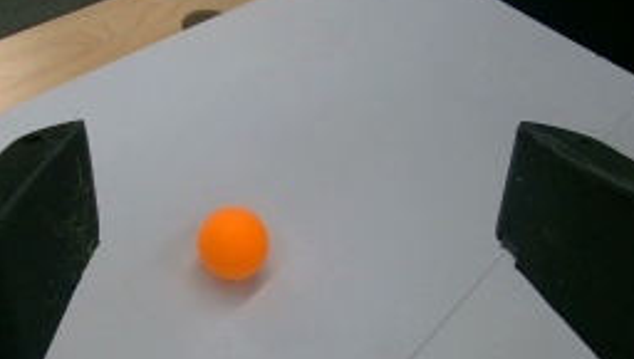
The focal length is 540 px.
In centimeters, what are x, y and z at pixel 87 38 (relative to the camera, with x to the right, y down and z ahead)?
(-19.9, -12.3, 45.0)

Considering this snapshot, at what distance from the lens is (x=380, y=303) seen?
1.033ft

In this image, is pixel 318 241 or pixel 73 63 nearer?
pixel 318 241

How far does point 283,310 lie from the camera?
29.8 centimetres

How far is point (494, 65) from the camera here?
499 millimetres

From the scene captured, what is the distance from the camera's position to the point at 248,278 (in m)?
0.307

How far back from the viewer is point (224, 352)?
0.901 ft

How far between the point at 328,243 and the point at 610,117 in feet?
0.966

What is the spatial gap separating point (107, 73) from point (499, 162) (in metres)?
0.303

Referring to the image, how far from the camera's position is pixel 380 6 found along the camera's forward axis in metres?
0.528

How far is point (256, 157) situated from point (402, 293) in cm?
13.3

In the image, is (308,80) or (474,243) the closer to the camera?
(474,243)

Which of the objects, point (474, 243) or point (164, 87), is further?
point (164, 87)

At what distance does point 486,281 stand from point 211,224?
0.175 m

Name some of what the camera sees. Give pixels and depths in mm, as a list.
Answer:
- ball (234, 241): 282 mm

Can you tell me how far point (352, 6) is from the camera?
0.520 m

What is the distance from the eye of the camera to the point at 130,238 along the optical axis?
308mm

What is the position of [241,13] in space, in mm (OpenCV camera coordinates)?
(-68, -148, 480)
